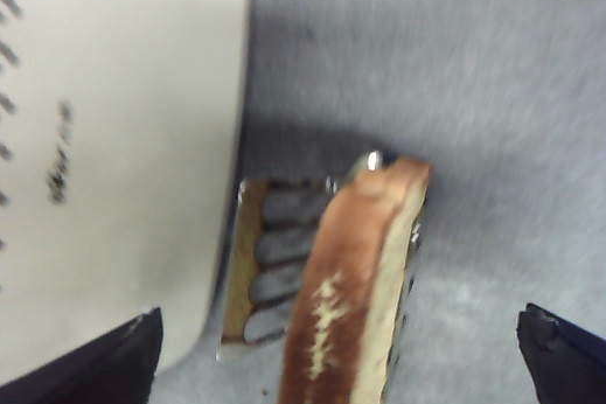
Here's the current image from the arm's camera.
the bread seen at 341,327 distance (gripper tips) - 7 millimetres
